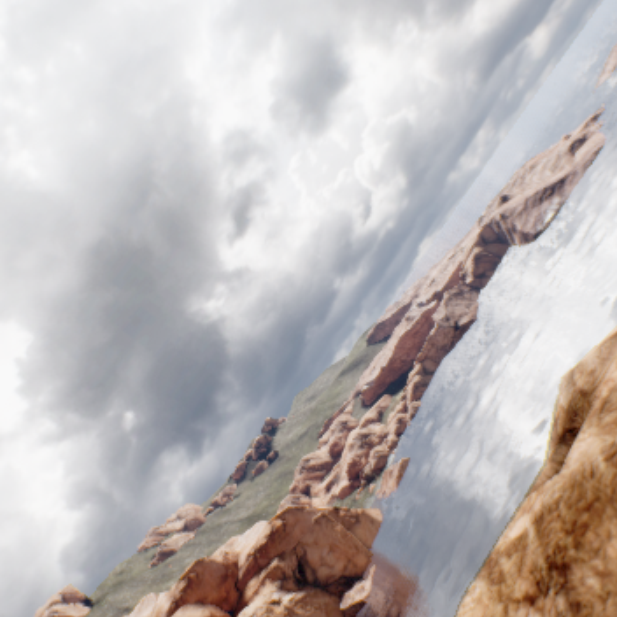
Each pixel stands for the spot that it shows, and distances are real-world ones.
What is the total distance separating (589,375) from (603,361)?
9.0 inches

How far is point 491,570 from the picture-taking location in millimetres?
4285

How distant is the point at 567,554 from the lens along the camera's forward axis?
11.5ft

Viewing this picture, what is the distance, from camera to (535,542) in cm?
379

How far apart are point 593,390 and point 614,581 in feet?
5.52

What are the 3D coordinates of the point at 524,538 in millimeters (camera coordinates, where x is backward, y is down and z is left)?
(-4073, 1662, -1526)

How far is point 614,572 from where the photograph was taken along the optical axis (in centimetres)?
318

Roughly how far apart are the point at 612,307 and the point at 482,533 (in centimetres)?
3578

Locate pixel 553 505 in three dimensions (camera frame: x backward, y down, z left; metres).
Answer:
(-3.81, 1.33, -1.61)

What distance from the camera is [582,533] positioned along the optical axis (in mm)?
3490

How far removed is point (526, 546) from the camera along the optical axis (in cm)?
396

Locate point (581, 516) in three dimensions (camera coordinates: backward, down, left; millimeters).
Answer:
(-3566, 1304, -1675)

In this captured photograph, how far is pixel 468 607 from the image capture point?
4.26 meters

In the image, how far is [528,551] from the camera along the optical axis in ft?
12.7

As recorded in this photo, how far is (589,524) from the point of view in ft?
11.4
